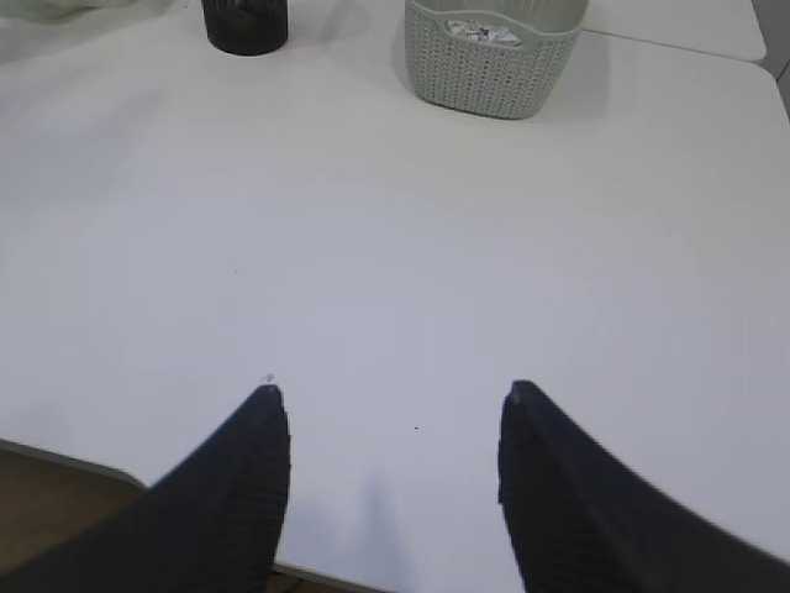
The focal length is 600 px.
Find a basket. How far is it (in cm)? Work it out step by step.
Pixel: (489, 79)
Opposite edges: (406, 59), (567, 59)
Size in the image = 567 - 406 = 161 px
True size: about 13.6 cm
Distance = focal length * true size / size in the image = 600 * 13.6 / 161 = 50.7 cm
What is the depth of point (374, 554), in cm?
31.3
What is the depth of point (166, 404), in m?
0.354
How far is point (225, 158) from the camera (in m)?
0.489
